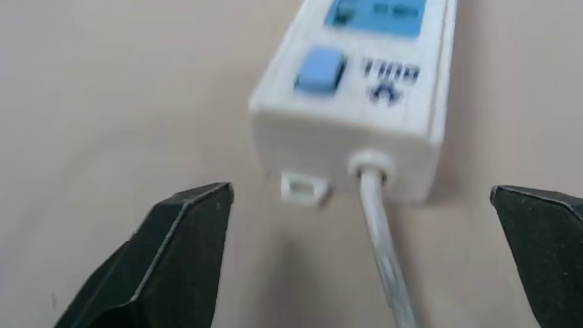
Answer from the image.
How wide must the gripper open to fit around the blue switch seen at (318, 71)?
1.2 cm
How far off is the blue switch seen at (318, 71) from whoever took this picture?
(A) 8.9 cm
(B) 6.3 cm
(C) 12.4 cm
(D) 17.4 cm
(C) 12.4 cm
